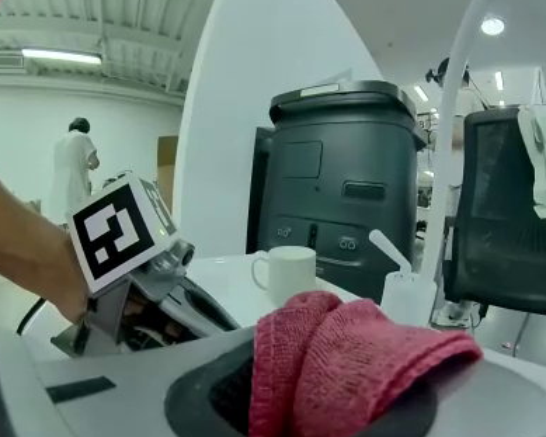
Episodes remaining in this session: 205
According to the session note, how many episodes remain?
205 episodes
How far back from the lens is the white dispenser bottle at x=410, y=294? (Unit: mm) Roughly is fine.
about 176 mm
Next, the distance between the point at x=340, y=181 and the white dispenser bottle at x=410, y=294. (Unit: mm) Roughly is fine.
about 478 mm
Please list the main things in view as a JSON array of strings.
["pink cloth", "white mug", "white bottle with a spout", "large dark grey container", "dark office chair", "handheld device with a black-and-white square marker", "person in white clothing", "ceiling lights"]
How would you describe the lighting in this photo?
The scene is brightly and evenly lit by indoor ceiling lights.
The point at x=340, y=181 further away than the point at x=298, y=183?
no
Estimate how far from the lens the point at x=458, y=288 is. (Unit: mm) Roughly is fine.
about 498 mm
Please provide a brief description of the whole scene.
The photo shows an indoor workspace with a pink cloth in the foreground and a white mug and a white bottle behind it. A large dark container stands beyond them, with a dark office chair to the right. On the left, an arm reaches in beside a device bearing a black-and-white marker, and a person in white stands in the background.
